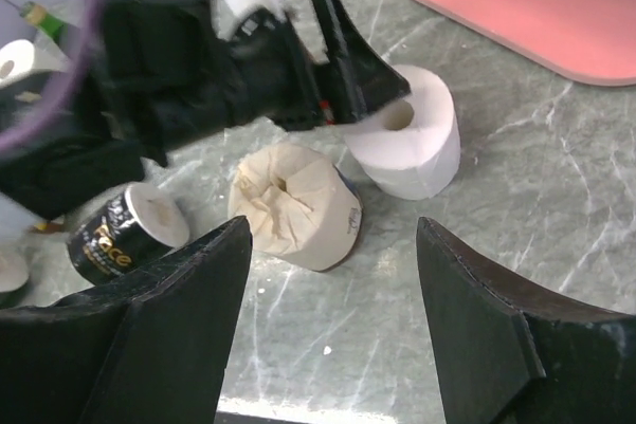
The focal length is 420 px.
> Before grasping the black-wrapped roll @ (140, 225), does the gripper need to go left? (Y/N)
Y.
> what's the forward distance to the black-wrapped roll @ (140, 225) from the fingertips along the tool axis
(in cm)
Around 17.5 centimetres.
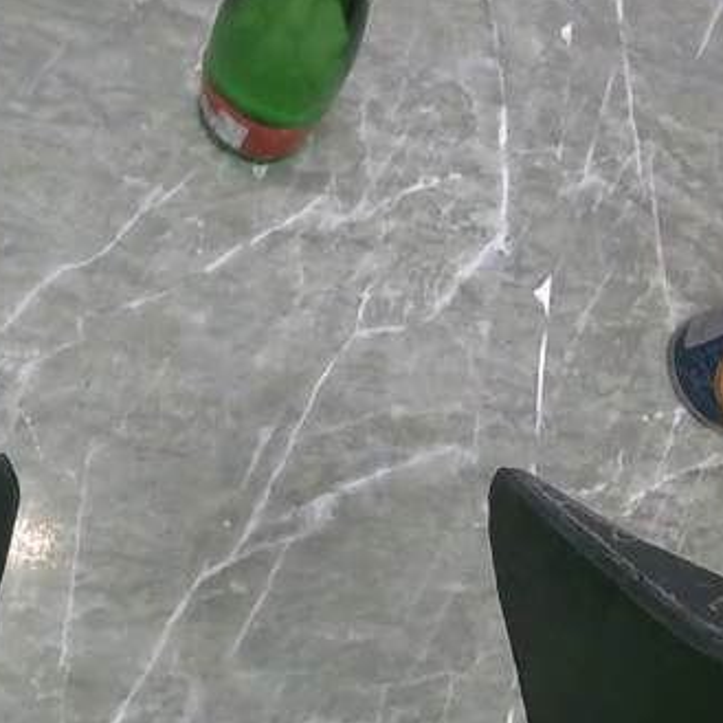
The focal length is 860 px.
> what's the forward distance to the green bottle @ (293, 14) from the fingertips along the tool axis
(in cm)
Around 27.2 centimetres.
